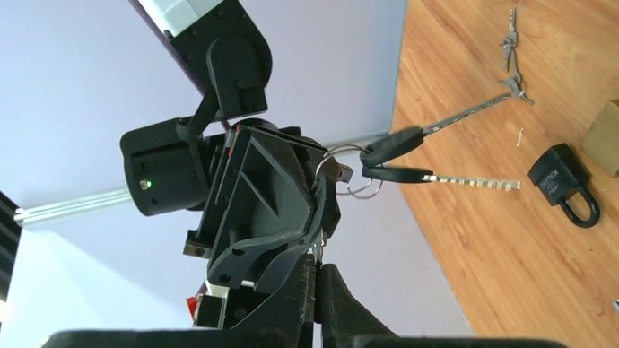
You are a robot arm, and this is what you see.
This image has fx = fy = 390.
Query: Which border of the frame, right or left, lies nearest the brass padlock at (618, 136)?
Result: right
Query: Would lifting the black padlock at (557, 174) straight up in the picture leave it on the right side of the image?
Result: yes
